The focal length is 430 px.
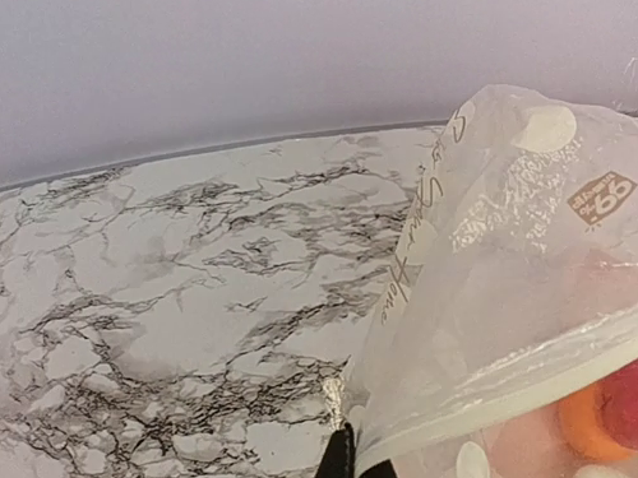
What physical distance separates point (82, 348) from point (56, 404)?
5.7cm

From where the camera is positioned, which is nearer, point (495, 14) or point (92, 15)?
point (92, 15)

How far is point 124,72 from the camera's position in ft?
1.38

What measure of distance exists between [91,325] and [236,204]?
0.626ft

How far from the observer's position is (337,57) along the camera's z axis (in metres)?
0.46

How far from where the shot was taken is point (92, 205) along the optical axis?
44.8 cm

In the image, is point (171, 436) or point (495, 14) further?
point (495, 14)

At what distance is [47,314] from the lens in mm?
363

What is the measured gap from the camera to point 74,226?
1.409ft

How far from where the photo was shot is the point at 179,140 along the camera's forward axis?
50.5 centimetres

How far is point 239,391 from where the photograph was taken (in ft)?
1.06

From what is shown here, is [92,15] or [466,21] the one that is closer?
[92,15]

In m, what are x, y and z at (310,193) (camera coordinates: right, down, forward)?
(-0.009, -0.048, 0.449)

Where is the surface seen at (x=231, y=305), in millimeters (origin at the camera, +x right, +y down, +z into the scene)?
(-77, 58, 371)

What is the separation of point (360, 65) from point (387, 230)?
0.20 meters

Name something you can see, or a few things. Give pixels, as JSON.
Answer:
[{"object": "whitish zipper strip", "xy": [512, 391]}]

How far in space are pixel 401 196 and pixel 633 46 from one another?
45.0cm

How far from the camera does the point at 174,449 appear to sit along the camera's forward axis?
292 millimetres
